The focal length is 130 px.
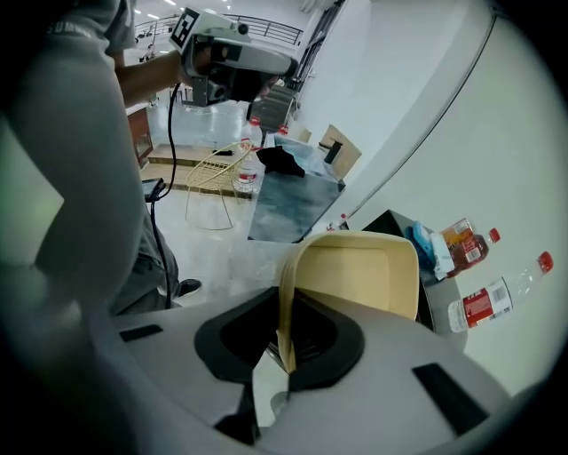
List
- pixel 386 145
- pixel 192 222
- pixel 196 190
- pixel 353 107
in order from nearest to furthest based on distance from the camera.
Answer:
pixel 386 145 < pixel 353 107 < pixel 192 222 < pixel 196 190

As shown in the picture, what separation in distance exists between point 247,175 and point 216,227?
23.09 inches

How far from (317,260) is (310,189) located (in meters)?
0.718

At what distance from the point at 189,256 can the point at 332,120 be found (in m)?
1.740

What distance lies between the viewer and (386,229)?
0.746 ft

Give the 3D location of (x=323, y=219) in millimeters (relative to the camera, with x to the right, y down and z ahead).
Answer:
(316, -40, 1077)

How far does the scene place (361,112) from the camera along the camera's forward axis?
0.695m

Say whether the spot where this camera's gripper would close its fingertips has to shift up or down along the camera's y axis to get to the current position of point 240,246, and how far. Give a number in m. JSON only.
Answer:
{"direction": "down", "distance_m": 0.153}

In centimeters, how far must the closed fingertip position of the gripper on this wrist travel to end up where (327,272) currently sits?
6.0

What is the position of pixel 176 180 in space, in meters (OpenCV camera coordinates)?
(-1.189, -0.472, 1.205)

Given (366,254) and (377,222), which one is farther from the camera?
(377,222)

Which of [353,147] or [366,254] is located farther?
[353,147]

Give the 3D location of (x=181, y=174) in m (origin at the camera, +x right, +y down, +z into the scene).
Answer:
(-1.178, -0.563, 1.267)

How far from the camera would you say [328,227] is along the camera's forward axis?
108.7 centimetres

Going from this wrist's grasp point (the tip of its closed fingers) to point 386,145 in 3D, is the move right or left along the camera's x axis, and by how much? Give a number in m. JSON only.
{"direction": "right", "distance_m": 0.555}

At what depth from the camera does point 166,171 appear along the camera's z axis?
1212 mm

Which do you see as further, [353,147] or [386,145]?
[353,147]

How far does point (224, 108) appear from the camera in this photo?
1.827 meters

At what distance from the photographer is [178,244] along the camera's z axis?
982 millimetres

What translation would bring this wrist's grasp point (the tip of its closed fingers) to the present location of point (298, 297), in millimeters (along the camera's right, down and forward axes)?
(17, 1, -15)

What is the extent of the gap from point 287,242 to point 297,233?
7.14 inches

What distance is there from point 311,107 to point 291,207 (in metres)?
1.611

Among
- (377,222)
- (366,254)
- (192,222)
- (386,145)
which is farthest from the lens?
(192,222)

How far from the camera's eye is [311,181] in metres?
0.747

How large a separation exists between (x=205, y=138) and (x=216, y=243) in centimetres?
146.4

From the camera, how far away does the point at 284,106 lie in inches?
57.66

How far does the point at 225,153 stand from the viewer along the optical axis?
1572 millimetres
